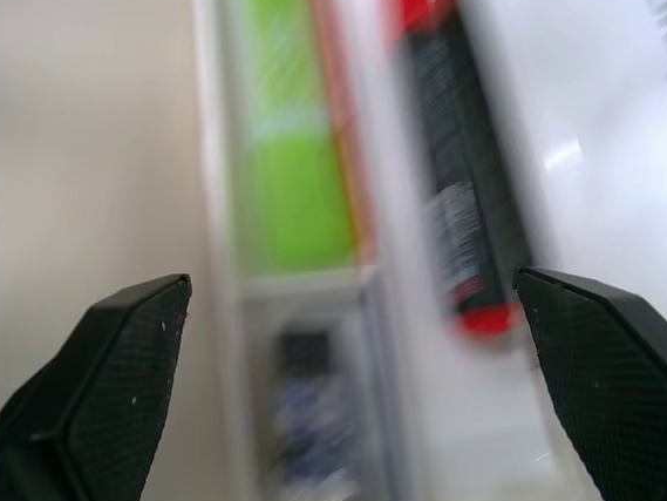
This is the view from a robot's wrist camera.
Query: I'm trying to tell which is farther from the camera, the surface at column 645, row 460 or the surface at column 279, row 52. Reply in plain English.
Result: Looks like the surface at column 279, row 52.
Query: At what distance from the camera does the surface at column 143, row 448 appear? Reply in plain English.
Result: Roughly 7.3 cm.
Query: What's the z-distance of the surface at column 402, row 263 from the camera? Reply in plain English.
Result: The surface at column 402, row 263 sits about 13.7 cm away.
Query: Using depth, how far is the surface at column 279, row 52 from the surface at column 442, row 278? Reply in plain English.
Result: About 8.9 cm apart.
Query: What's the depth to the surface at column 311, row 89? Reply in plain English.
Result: Depth: 14.7 cm.
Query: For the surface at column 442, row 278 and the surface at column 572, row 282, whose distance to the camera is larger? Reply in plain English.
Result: The more distant is the surface at column 442, row 278.
